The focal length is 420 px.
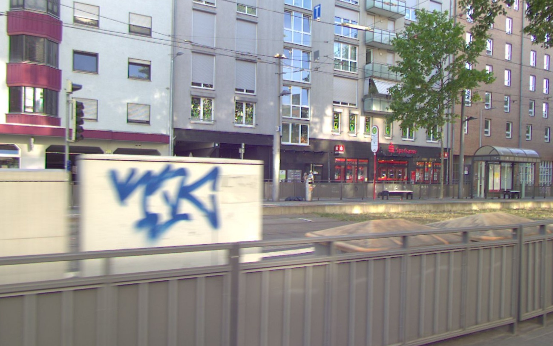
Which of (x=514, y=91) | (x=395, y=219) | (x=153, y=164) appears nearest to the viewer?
(x=395, y=219)

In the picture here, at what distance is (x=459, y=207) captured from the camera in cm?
2073

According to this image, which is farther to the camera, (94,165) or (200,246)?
(94,165)

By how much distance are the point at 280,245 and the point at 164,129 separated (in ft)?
66.3

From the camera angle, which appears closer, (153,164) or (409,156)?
(153,164)

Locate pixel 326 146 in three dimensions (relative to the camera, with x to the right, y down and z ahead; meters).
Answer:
(4.09, -2.09, 34.77)

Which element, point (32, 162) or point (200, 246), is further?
point (32, 162)

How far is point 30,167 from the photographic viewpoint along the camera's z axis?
23675 mm

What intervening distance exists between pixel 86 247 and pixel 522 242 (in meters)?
3.88

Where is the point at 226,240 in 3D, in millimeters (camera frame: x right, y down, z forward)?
(-328, 415, 2697)

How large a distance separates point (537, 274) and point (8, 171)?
2610 centimetres

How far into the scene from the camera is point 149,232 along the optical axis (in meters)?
2.45

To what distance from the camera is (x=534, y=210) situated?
2049 centimetres

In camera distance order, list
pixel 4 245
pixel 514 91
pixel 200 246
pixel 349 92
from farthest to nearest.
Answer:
pixel 514 91, pixel 349 92, pixel 200 246, pixel 4 245

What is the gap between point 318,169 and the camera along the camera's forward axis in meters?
35.8

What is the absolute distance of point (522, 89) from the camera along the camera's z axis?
49.3 meters

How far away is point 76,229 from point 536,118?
191 feet

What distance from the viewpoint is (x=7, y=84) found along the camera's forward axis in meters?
23.0

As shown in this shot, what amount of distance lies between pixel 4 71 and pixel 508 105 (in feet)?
158

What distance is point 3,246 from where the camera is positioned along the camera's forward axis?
2117 mm

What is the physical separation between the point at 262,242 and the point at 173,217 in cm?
60

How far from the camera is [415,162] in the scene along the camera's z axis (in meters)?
42.0

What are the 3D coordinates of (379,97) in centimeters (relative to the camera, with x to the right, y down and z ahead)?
(873, -616, 3595)
